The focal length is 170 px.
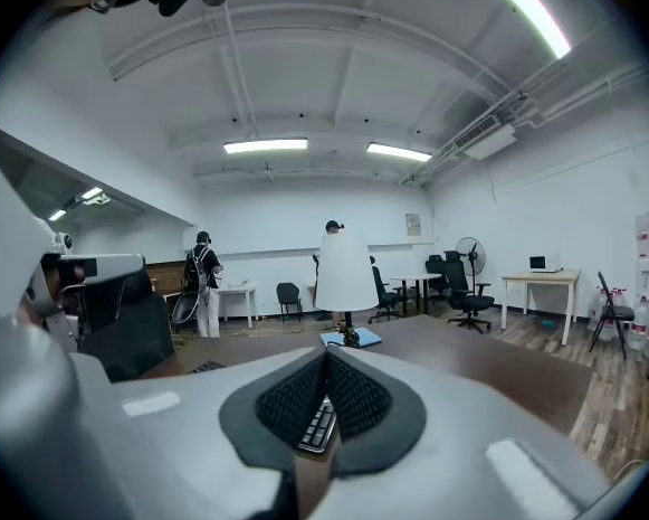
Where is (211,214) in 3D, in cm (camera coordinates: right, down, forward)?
(-261.8, -107.0, 344.0)

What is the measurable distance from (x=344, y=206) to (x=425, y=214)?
2.34 metres

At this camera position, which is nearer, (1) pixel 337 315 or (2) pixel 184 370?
(2) pixel 184 370

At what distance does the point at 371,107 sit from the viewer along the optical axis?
6.991 ft

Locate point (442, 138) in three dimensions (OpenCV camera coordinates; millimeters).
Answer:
(2450, -2550, 2627)

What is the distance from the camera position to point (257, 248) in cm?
361.8

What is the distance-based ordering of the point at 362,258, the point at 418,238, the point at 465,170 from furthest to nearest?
the point at 418,238 > the point at 465,170 > the point at 362,258

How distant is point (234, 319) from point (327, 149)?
421.3 centimetres

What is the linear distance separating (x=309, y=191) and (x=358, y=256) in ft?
12.40

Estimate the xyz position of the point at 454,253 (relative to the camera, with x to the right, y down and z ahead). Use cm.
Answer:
(208.5, -11.5, 231.9)

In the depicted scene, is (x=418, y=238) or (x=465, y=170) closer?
(x=465, y=170)

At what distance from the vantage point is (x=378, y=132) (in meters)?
2.55

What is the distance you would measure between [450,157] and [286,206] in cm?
394.4

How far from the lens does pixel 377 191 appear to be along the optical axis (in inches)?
157.45

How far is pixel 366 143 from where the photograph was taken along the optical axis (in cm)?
267.6

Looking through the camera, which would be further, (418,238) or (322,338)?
(418,238)

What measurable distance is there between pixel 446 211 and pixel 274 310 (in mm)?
4929

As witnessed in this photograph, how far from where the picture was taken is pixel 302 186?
374.1 centimetres

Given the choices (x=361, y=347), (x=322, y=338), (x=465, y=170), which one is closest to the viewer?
(x=361, y=347)

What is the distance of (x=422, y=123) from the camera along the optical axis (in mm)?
2345

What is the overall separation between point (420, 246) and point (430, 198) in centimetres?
144.8

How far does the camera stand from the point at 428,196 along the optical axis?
4245mm

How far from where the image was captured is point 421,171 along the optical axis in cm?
340.2
